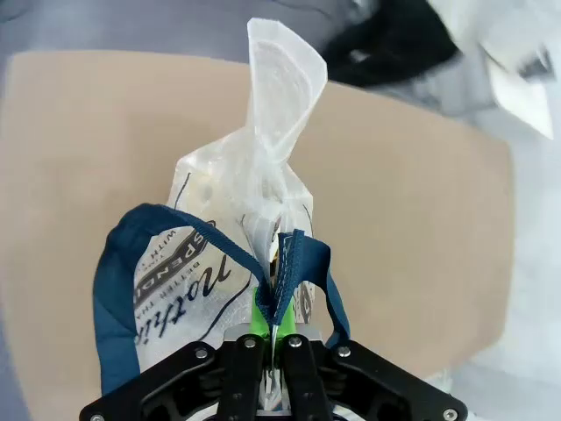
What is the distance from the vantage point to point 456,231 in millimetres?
620

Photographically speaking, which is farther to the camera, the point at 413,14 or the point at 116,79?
the point at 413,14

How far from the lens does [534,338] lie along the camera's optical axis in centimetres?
83.0

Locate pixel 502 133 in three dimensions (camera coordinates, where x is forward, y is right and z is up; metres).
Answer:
(0.854, 0.738, 0.270)

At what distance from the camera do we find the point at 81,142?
1.170 feet

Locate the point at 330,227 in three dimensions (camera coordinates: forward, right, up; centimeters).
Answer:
(50.3, 8.1, -2.0)

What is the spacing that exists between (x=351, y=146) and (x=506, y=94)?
2.091 feet

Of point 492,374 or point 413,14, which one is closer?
point 413,14

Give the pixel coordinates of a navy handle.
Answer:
[303,263]

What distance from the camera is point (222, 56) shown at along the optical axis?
4.005 ft

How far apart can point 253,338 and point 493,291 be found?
83.4cm

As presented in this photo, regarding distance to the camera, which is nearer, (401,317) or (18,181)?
(18,181)

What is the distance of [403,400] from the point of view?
7.6 cm

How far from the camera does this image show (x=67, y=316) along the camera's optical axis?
0.357 m

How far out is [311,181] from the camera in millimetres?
486

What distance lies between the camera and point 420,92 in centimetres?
134.7

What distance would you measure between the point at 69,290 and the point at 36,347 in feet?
0.378

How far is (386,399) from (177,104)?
42.0cm
